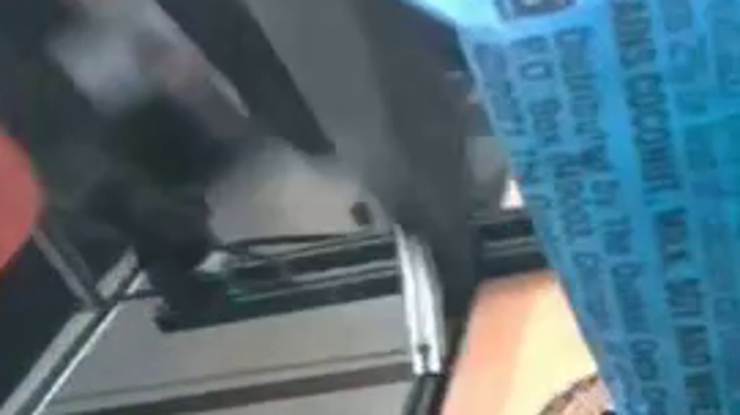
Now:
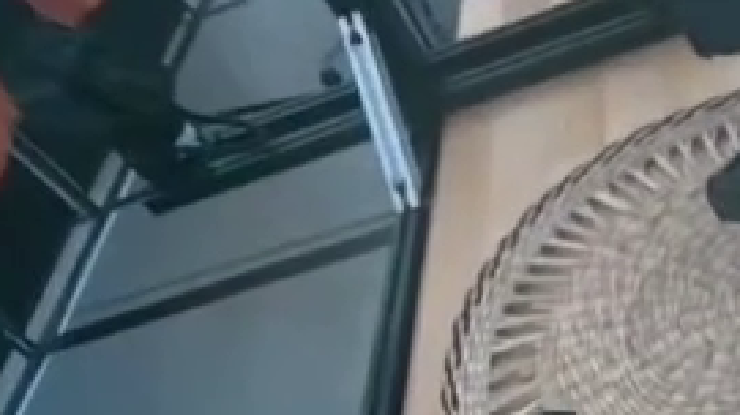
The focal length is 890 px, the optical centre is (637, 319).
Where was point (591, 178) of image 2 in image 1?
hidden
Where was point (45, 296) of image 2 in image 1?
[26, 380]
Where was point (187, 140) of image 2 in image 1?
[210, 266]
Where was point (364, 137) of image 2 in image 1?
[393, 292]
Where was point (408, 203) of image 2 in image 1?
[429, 367]
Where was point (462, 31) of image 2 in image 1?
[506, 200]
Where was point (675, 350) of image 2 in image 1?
out of view
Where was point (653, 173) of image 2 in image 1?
hidden
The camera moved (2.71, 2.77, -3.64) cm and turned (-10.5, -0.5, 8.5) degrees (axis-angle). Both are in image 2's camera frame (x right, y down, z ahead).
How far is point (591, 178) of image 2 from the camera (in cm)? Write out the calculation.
In image 1: hidden, so can't triangulate
Depth by eye: about 61.9 cm
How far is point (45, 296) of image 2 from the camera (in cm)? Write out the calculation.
In image 1: (26, 380)
Lens distortion: too large to triangulate
Depth by eye: about 237.7 cm
